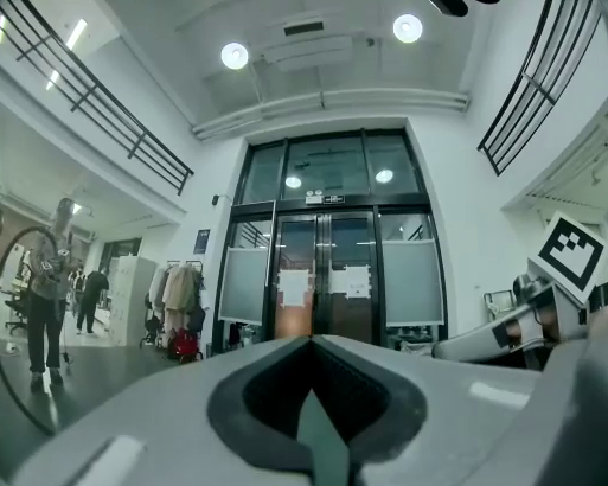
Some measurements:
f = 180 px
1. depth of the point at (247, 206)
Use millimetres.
3133 millimetres
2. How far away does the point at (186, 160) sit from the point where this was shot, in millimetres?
3408 millimetres
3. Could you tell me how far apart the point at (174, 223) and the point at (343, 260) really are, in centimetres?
323.0 centimetres
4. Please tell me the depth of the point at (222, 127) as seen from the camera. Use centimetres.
347.7 centimetres
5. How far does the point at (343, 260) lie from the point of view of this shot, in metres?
2.477 metres
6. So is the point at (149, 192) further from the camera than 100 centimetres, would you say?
yep
